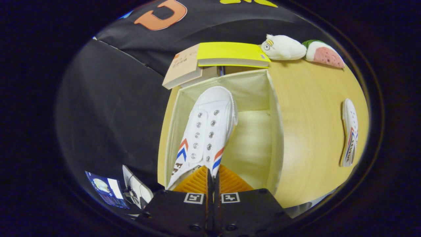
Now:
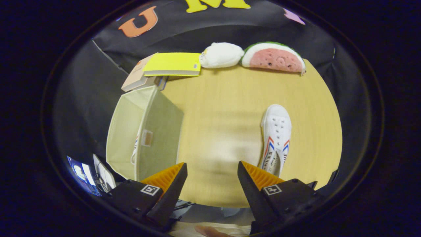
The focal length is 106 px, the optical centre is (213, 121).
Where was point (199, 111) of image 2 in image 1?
[288, 107]
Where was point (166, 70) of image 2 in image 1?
[231, 58]
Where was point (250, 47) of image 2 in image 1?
[309, 43]
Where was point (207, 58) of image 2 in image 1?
[276, 49]
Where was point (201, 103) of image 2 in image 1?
[287, 99]
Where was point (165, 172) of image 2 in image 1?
on the gripper
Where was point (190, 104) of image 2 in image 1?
hidden
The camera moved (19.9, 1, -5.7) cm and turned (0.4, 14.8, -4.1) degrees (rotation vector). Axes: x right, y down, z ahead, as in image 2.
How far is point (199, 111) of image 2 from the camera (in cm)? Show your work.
In image 1: (288, 107)
Lens distortion: too large to triangulate
Depth: about 35.7 cm
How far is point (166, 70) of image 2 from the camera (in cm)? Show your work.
In image 1: (231, 58)
Lens distortion: too large to triangulate
Depth: about 35.5 cm
